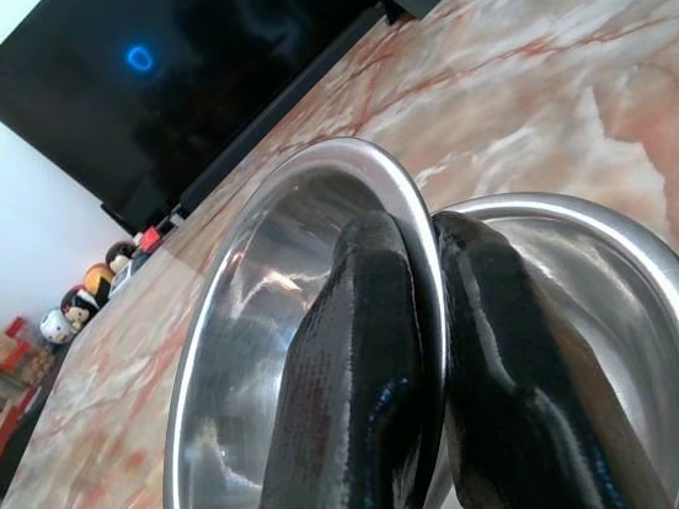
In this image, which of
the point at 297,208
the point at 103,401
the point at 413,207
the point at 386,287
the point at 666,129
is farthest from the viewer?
the point at 103,401

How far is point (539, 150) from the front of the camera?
273 mm

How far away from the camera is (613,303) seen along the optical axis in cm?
15.6

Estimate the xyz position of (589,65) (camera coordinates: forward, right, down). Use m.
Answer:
(0.294, 0.147, -0.111)

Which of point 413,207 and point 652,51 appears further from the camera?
point 652,51

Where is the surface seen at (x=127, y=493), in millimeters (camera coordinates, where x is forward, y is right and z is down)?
(342, -145, 164)

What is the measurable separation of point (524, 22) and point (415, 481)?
1.367 ft

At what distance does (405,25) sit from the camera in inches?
25.56

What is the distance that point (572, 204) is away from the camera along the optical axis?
19.9 cm

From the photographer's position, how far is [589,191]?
8.89 inches

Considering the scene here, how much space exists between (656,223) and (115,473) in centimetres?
38.7

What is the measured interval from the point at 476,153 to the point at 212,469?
24.2 cm

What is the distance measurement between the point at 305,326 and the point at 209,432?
0.115 m

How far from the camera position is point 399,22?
687mm

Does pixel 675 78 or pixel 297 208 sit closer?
pixel 297 208

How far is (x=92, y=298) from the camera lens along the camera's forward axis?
1623 mm

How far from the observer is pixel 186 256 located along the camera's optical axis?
66.7 cm

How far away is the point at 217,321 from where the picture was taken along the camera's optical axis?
17.7cm

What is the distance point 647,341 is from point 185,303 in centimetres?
47.8

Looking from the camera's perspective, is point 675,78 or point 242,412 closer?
point 242,412

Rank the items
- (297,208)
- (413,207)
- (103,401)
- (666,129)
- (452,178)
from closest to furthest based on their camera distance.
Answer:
(413,207), (297,208), (666,129), (452,178), (103,401)

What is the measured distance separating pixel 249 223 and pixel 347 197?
0.166 ft

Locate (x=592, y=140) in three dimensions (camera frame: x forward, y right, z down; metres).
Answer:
(0.248, 0.126, -0.056)
